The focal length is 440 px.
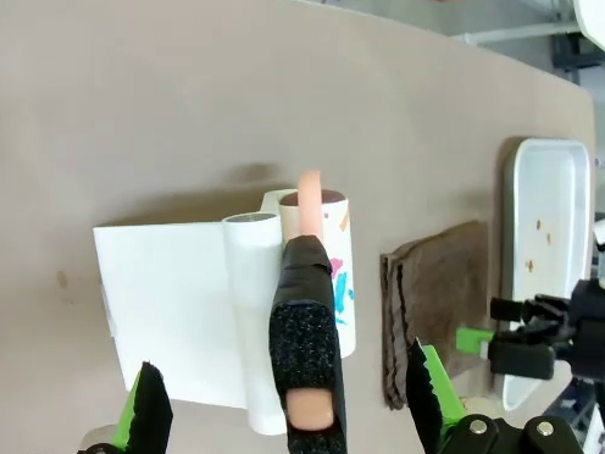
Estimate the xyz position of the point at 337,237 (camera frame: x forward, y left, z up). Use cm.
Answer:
(25.5, -2.0, -0.6)

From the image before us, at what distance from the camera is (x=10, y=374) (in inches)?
7.94

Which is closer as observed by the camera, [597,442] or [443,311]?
[443,311]

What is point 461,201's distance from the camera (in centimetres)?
44.0

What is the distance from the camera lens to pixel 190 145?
10.23 inches

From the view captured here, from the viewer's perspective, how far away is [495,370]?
0.341 meters

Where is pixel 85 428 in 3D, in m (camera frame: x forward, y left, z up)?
(0.230, 0.134, -0.124)

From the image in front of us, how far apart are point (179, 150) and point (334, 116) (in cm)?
12.6

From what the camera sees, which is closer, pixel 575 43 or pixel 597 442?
pixel 597 442

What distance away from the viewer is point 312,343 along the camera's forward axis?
0.128 m

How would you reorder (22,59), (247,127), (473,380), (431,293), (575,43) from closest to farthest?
(22,59) < (247,127) < (431,293) < (473,380) < (575,43)

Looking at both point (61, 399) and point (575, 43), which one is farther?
point (575, 43)

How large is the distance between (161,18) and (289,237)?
154 millimetres

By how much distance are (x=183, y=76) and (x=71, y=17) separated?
0.256ft

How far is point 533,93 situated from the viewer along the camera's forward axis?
1.777ft

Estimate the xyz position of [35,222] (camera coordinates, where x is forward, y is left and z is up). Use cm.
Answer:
(20.8, 14.3, 0.4)

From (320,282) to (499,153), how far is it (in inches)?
16.63

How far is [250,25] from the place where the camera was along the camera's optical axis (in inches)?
10.85

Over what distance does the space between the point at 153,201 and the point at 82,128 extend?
6.0 cm

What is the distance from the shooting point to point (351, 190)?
0.343 meters

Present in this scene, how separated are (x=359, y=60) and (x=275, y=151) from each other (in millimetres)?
112

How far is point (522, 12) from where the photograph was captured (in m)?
2.266

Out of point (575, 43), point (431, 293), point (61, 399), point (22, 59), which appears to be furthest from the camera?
point (575, 43)
